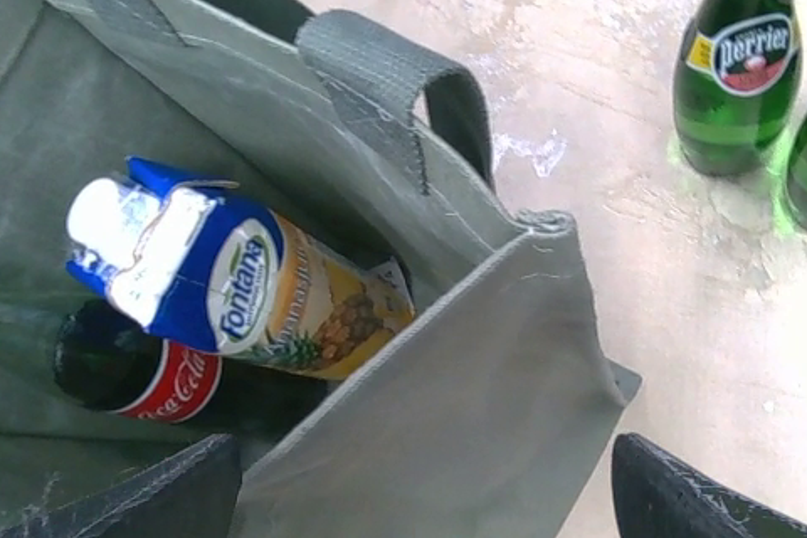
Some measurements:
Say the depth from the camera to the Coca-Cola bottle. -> Approximately 30.9 cm.
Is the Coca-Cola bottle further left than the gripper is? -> Yes.
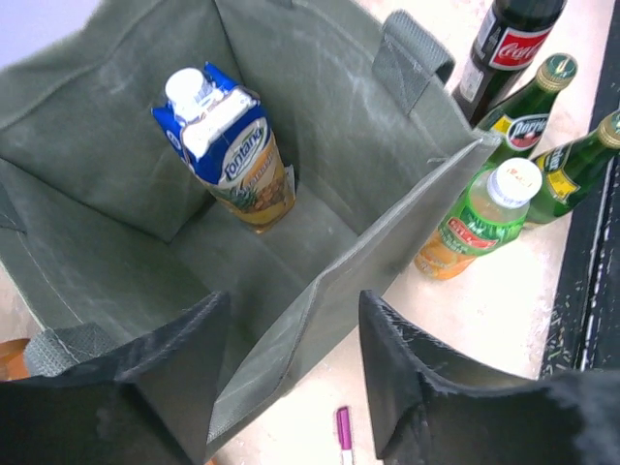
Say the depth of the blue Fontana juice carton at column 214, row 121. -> Approximately 26.7 cm.
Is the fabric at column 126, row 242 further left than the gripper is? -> Yes.
